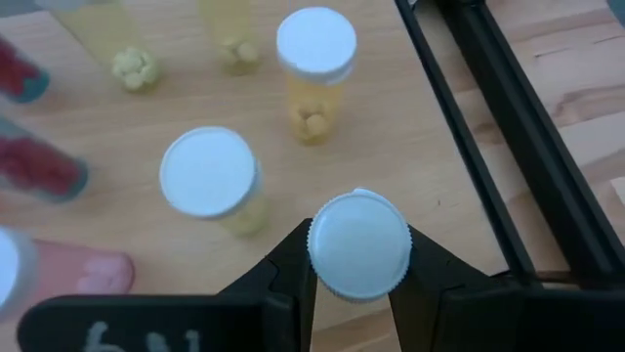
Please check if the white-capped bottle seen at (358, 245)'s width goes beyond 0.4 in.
yep
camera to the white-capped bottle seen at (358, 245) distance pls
about 0.082 m
